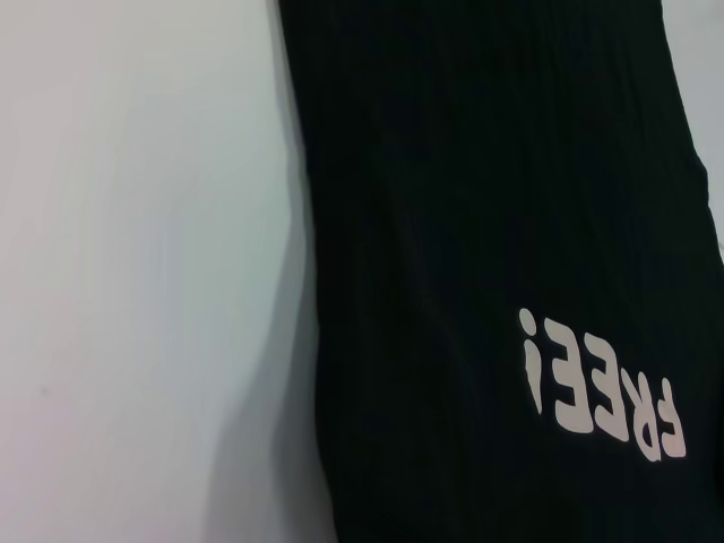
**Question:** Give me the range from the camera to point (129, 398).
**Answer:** 16.9 cm.

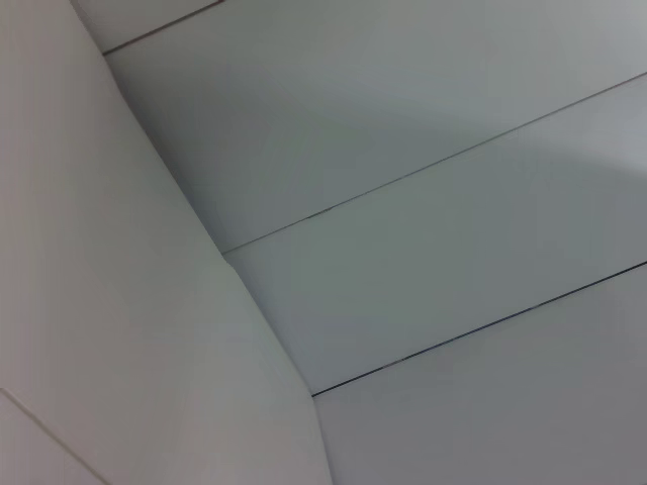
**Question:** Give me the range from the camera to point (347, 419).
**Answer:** 118.8 cm.

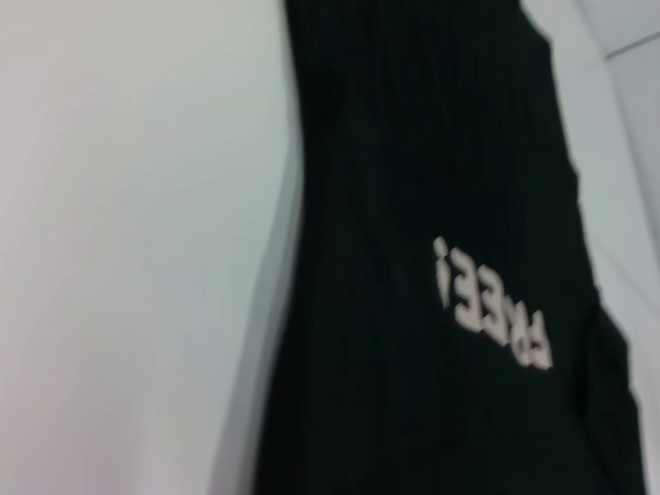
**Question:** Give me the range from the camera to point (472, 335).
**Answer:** 40.3 cm.

